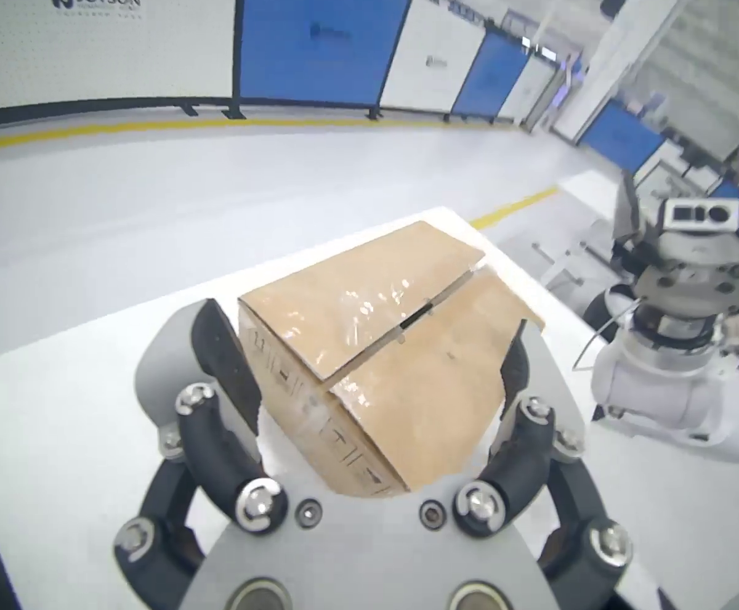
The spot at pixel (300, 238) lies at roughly 1537 mm from the camera.
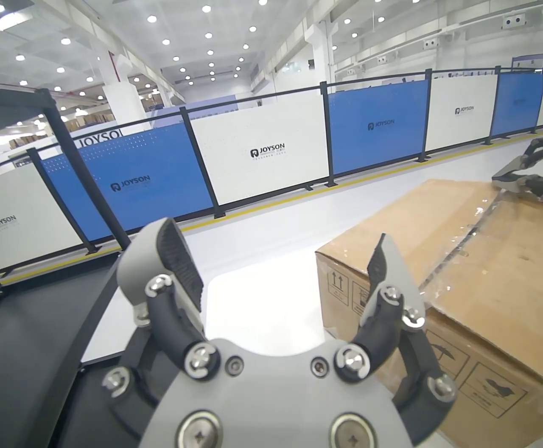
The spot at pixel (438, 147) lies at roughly 2799 mm from the camera.
